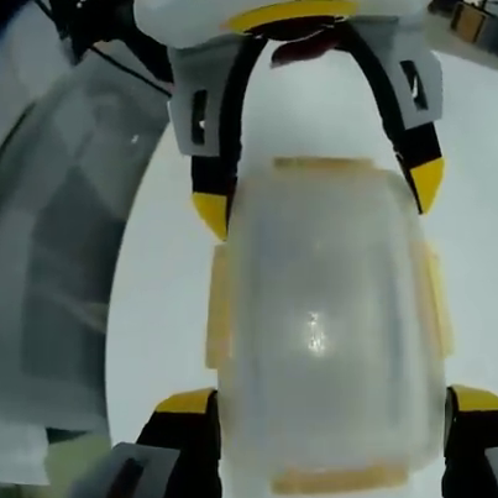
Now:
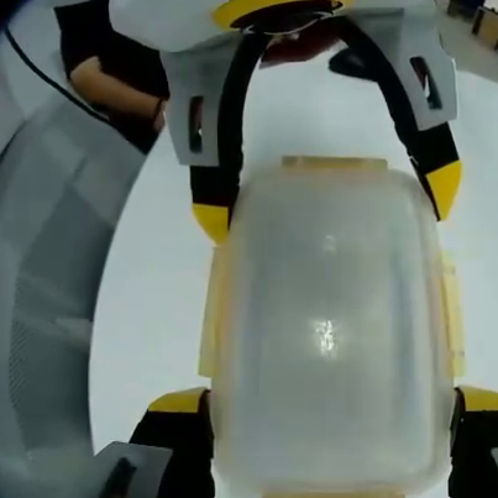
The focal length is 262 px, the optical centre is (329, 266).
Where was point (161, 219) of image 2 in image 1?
hidden
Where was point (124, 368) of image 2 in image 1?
[163, 231]
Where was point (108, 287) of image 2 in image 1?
[151, 180]
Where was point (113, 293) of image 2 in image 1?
[157, 182]
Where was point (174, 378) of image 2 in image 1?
hidden
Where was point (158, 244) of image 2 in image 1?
hidden
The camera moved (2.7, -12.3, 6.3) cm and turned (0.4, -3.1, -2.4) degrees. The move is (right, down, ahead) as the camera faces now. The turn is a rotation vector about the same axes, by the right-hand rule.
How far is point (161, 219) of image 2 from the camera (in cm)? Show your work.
Match in image 1: hidden, so can't triangulate
Depth ≈ 20.9 cm
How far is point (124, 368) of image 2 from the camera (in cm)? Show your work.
Match in image 1: (163, 231)
Lens distortion: too large to triangulate
Depth ≈ 15.6 cm
